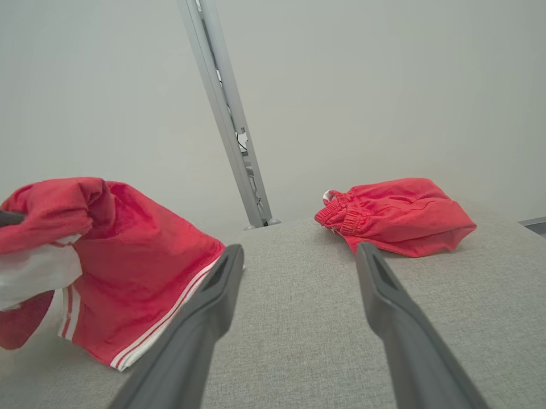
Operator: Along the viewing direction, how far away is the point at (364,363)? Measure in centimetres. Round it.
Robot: 21
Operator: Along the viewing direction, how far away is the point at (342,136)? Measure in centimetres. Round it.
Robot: 71
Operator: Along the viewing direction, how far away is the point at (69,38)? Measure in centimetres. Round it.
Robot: 63
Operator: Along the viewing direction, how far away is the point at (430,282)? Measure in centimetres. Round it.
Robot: 27
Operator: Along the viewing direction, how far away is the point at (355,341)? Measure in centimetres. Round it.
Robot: 23
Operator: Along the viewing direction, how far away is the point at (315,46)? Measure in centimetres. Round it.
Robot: 63
